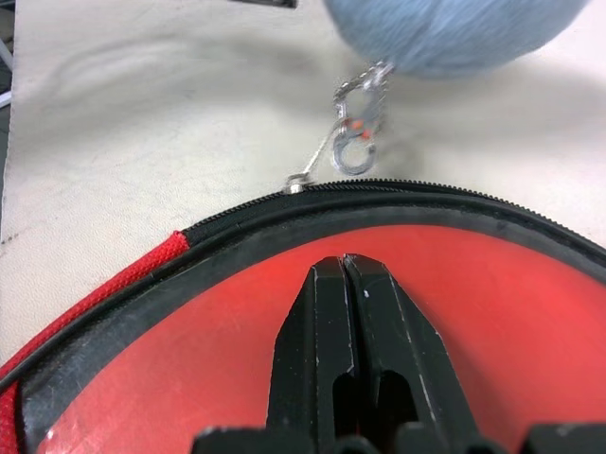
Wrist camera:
Estimate the camera's range to the surface at [198, 60]. Approximately 19.4 centimetres
Please give distance of the surface at [414, 314] from the surface at [280, 390]. Approximately 3.1 centimetres
the depth at the surface at [414, 314]? Approximately 7.5 centimetres
Would you say the surface at [280, 390] or the surface at [206, 204] is farther from the camera? The surface at [206, 204]
How far is the surface at [226, 295] from where the picture was taken? Approximately 9.9 centimetres
